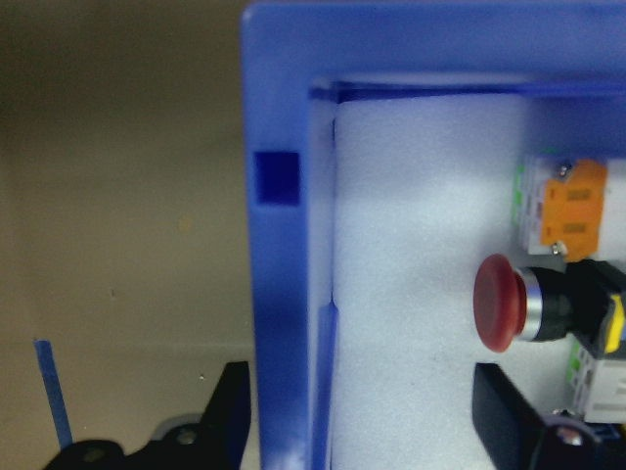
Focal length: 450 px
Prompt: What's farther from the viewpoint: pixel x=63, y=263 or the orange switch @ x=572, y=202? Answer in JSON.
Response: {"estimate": "pixel x=63, y=263"}

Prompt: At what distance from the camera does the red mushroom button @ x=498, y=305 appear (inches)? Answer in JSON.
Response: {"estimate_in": 6.7}

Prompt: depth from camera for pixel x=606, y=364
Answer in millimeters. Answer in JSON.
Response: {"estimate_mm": 176}

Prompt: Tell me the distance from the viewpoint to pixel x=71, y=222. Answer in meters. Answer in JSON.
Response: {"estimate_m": 0.209}

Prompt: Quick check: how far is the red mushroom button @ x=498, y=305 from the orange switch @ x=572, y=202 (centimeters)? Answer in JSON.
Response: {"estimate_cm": 4.5}

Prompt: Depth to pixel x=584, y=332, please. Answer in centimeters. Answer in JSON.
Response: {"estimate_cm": 16.5}

